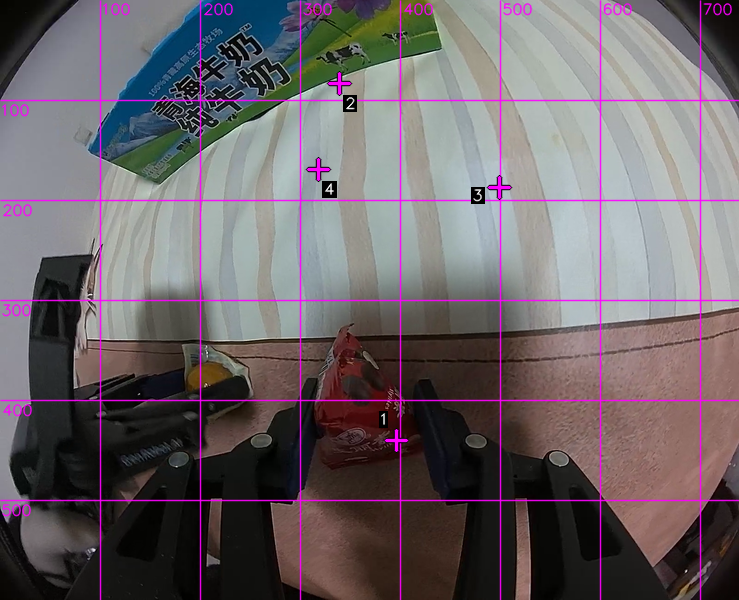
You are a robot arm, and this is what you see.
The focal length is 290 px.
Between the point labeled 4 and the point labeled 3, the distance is 9.2 cm.
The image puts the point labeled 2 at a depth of 14.0 cm.
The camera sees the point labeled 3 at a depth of 10.6 cm.
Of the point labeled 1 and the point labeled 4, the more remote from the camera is the point labeled 4.
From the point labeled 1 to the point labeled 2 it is 20.5 cm.
